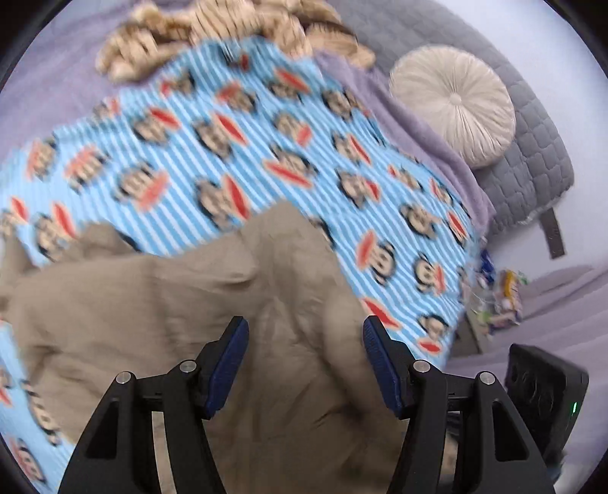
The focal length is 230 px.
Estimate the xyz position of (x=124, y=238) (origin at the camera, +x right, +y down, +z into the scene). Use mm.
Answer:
(-211, -25, 210)

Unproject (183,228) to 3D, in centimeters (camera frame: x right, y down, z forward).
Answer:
(-14.6, -3.7, 25.0)

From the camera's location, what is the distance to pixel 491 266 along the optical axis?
877 mm

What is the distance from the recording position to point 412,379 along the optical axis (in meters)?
0.070

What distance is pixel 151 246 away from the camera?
0.738 feet

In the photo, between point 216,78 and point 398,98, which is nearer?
point 216,78

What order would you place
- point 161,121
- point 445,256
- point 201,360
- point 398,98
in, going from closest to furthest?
point 201,360 → point 161,121 → point 445,256 → point 398,98

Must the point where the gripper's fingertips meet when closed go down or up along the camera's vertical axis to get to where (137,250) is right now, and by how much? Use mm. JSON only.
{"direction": "up", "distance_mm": 46}

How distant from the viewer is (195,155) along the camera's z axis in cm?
27.8

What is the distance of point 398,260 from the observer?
14.33 inches

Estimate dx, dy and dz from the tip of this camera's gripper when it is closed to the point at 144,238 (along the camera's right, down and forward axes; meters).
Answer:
(-0.186, -0.060, 0.093)

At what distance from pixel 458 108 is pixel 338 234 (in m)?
0.522

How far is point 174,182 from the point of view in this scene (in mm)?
260

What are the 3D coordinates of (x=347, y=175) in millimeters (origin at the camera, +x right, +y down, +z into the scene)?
(69, -141, 372)

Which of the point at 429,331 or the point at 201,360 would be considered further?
the point at 429,331

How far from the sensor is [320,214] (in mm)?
326

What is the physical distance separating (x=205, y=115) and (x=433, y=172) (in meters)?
0.485

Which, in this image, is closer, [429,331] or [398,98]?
[429,331]

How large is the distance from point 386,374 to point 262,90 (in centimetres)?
46.2

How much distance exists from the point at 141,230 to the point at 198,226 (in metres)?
0.073

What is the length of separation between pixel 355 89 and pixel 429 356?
1.774 ft

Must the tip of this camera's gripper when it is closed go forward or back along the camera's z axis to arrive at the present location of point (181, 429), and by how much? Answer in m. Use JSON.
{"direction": "back", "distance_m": 0.086}

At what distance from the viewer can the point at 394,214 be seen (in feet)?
1.241

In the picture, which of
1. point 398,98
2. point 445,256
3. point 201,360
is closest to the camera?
point 201,360

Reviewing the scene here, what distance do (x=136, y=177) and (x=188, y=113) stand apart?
0.414ft

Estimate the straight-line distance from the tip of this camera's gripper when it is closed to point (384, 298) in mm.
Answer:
236

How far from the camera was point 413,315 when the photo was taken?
340 mm
